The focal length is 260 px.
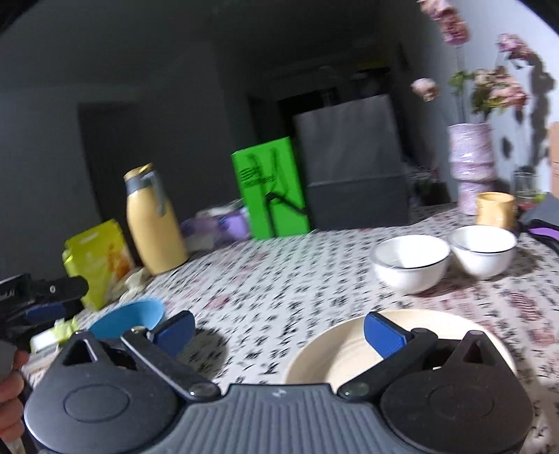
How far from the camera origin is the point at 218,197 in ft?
10.406

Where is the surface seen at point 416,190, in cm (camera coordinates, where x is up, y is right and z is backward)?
(51.7, 114.2, -192.0)

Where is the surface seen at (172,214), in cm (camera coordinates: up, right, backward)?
(11.6, -33.6, -75.1)

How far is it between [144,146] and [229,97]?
132.5cm

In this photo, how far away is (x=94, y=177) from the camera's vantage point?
248.0 cm

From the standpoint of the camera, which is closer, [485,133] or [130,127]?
[485,133]

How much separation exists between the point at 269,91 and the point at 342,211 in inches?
182.94

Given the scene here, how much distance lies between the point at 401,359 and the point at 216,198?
3.297 metres

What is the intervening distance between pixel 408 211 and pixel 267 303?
1.428 ft

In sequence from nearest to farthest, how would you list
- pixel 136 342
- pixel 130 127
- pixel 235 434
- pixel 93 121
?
pixel 235 434 < pixel 136 342 < pixel 93 121 < pixel 130 127

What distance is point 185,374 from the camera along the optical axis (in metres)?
0.062

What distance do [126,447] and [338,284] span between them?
1.420ft

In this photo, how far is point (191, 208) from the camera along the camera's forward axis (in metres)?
3.250

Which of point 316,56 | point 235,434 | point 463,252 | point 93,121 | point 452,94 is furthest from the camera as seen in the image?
point 316,56

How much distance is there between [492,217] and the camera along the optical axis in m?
0.412

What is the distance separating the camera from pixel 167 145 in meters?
2.945

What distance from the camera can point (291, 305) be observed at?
0.417 meters

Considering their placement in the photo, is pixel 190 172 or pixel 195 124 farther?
pixel 190 172

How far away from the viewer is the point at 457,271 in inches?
14.35

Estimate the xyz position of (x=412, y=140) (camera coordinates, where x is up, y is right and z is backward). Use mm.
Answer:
(1314, 1550, -2560)

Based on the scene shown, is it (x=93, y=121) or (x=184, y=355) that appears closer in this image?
(x=184, y=355)

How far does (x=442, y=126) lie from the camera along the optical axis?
1.529 metres

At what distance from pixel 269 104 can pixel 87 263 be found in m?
4.583
